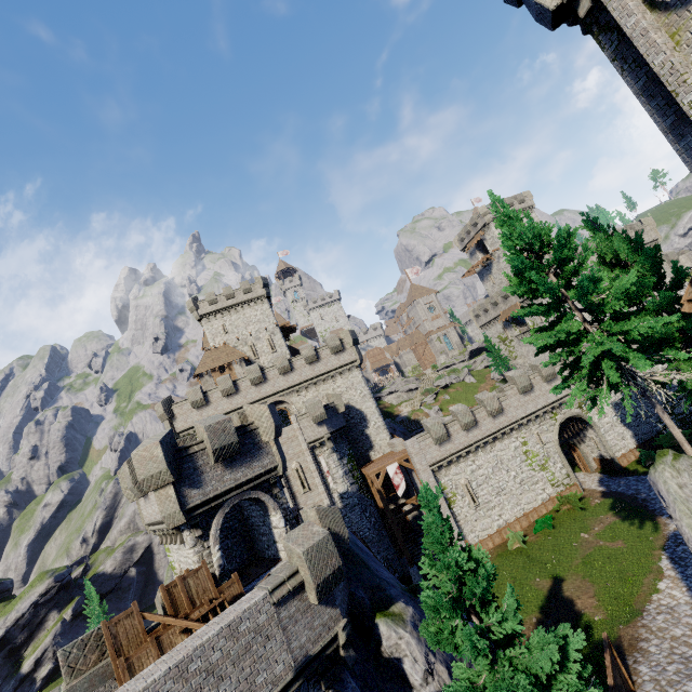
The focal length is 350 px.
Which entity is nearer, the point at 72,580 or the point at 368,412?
the point at 368,412

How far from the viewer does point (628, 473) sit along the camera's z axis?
3200 cm

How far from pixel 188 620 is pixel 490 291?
68.4 m

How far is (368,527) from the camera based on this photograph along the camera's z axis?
3091 centimetres

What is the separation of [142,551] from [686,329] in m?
81.7

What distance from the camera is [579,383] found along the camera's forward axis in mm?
14156

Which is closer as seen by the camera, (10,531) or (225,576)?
(225,576)

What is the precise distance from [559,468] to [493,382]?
34.5 metres

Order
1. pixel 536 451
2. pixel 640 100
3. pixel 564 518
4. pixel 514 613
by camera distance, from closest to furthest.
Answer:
pixel 514 613 < pixel 640 100 < pixel 564 518 < pixel 536 451

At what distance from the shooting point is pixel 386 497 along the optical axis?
112 feet

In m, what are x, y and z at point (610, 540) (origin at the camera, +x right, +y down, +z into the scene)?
(18.49, 13.58, 24.20)

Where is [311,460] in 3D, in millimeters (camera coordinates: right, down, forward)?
(-3027, 10138, 30750)

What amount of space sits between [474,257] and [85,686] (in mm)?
72826

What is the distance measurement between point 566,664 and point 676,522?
616cm

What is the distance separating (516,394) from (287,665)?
95.9 ft

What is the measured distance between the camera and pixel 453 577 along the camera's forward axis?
33.7 feet

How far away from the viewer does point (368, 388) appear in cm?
3803

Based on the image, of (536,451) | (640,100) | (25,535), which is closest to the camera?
(640,100)

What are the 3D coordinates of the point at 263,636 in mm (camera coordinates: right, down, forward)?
(-2615, 9177, 10938)

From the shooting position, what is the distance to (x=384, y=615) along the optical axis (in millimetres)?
14141

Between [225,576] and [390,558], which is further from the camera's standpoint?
[390,558]

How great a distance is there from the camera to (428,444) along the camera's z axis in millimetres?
30688

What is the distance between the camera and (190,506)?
14.8 m
